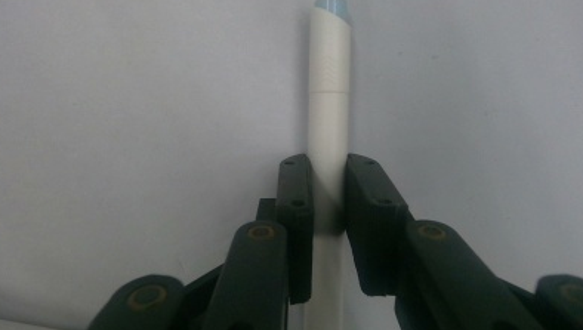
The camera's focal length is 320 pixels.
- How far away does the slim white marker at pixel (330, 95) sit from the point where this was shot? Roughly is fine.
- 8 centimetres
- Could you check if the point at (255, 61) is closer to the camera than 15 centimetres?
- Yes
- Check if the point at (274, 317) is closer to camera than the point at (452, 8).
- Yes
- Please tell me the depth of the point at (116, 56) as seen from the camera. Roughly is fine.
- 10 centimetres
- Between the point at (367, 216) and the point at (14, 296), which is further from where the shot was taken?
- The point at (14, 296)
